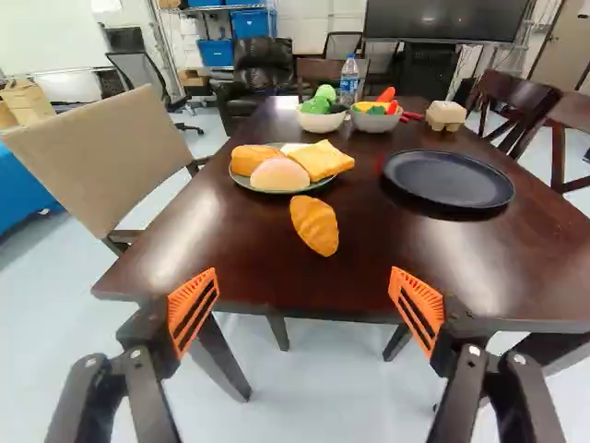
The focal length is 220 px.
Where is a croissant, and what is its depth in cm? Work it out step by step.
Location: (314, 225)
Edges: (294, 229), (337, 221)
Size in pixels = sqrt((337 - 294)^2 + (229 - 221)^2) = 44 px
Actual size: about 6.6 cm
Depth = focal length * actual size / size in pixels = 220 * 6.6 / 44 = 33.0 cm
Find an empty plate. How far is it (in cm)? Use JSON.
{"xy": [449, 178], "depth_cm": 48.8}
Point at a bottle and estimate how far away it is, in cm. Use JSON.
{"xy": [349, 79], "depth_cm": 74.3}
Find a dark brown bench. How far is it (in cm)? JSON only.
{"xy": [396, 258], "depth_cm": 31.5}
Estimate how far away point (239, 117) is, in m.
2.545
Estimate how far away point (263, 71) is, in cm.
257.3
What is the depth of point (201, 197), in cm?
44.1
